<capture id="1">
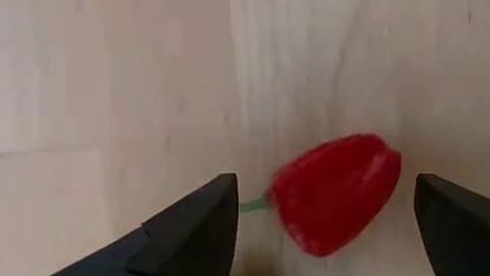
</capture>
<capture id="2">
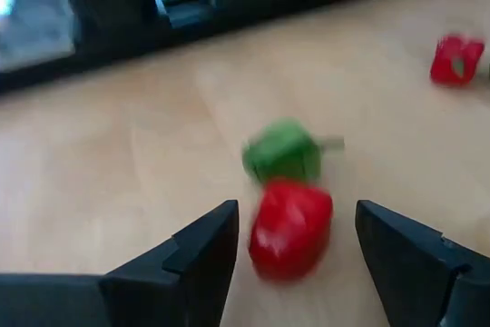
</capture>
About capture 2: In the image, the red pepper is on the right.
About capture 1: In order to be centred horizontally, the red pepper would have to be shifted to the left.
